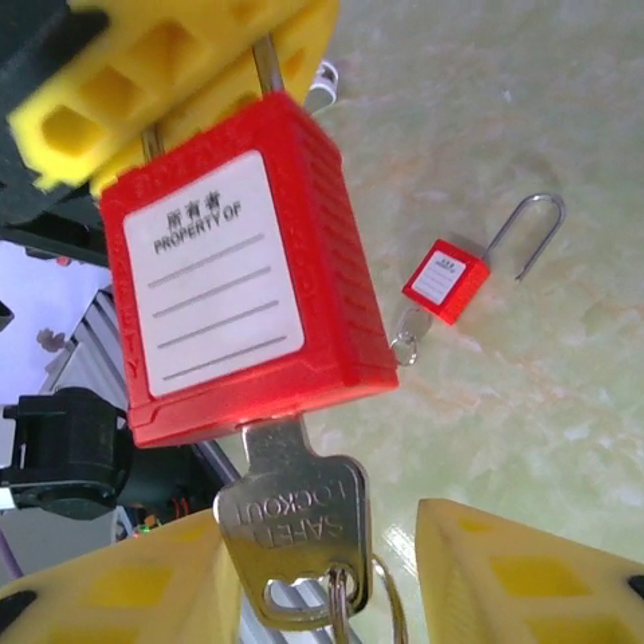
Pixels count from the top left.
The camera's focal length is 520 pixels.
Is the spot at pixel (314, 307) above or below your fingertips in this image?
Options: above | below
above
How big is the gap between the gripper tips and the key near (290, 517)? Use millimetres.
11 mm
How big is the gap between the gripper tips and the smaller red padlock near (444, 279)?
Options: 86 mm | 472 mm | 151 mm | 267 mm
267 mm
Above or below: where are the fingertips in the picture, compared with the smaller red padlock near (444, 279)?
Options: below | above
below
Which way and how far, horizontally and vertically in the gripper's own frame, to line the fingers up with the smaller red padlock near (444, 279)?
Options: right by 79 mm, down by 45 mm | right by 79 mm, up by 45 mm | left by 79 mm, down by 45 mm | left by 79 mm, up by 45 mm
right by 79 mm, down by 45 mm
